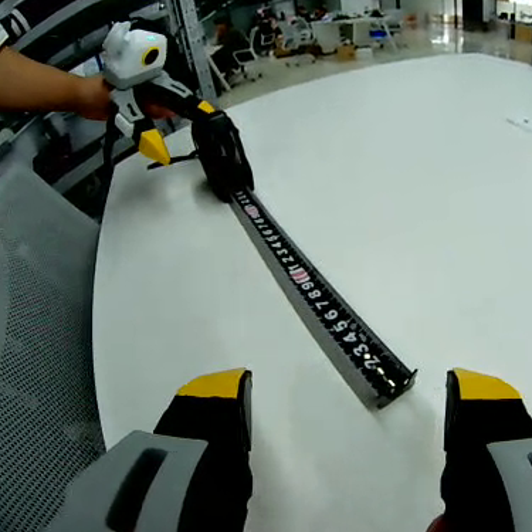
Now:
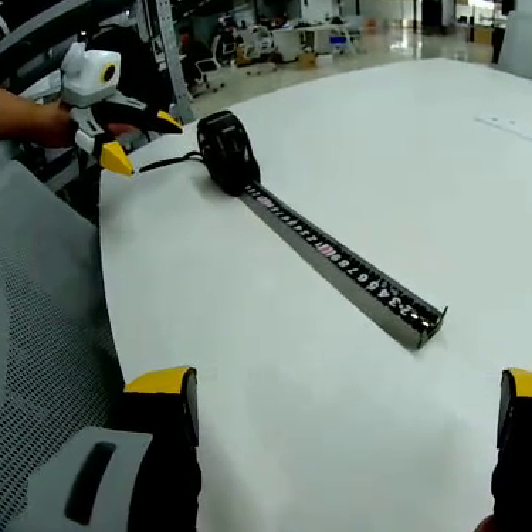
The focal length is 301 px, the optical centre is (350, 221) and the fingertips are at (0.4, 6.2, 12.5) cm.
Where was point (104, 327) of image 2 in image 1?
[88, 328]
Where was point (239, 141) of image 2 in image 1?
[226, 144]
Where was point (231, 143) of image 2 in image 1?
[219, 147]
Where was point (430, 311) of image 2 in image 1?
[399, 368]
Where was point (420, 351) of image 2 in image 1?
[382, 411]
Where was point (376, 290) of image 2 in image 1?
[343, 332]
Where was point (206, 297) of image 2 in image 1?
[175, 314]
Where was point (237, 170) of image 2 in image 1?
[230, 175]
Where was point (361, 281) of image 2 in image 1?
[328, 319]
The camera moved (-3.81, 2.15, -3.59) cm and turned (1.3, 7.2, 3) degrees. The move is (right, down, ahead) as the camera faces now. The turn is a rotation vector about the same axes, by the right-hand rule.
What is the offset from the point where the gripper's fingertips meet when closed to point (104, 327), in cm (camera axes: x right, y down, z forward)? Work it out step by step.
Same point in image 1: (88, 328)
Lens distortion: too large to triangulate
Depth ≈ 19.8 cm
Right of the camera ≈ -23.1 cm
Down from the camera ≈ 9.8 cm
From the fingertips = (right, down, depth) - fingertips = (-23.1, 9.8, 19.8) - (0.4, 6.2, 12.5) = (-23.5, 3.6, 7.3) cm
Between the fingers? no
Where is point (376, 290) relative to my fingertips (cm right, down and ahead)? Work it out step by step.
Same point in image 1: (343, 332)
Lens distortion: small
Without the rotation = (343, 332) rotated by (-1.3, -7.2, -3) degrees = (311, 342)
Parallax in x = 311 - 376 = -65 px
Pixels from centre = 311 - 350 = -39 px
Depth = (focal length × move right - pixels from centre × move ahead) / parallax = (301 × (-3.81) - (-39) × (-3.59)) / (-65) = (-1146.81 - 140.01) / (-65) = -1286.82 / (-65) = 19.8 cm
Right of the camera = (x - centre x) × depth / focal length = (376 - 350) × 19.8 / 301 = 1.7 cm
Down from the camera = (y - centre y) × depth / focal length = (290 - 221) × 19.8 / 301 = 4.5 cm
From the fingertips = (right, down, depth) - fingertips = (1.7, 4.5, 19.8) - (0.4, 6.2, 12.5) = (1.3, -1.7, 7.3) cm
Between the fingers? no
